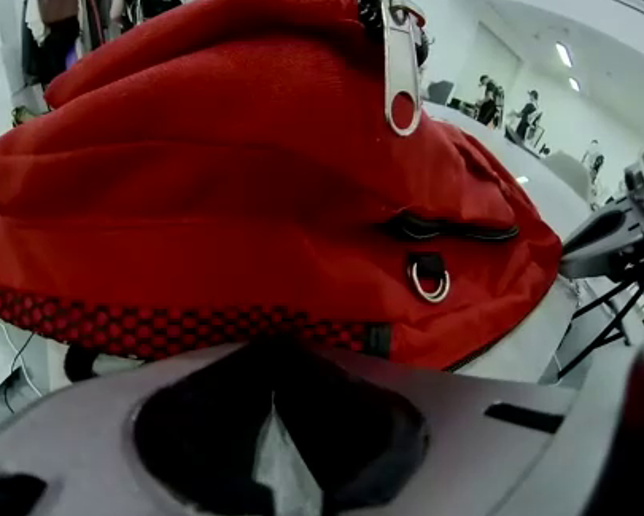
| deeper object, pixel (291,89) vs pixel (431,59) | pixel (431,59) |
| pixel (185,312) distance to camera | 87 millimeters |
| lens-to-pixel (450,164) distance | 113 millimeters |
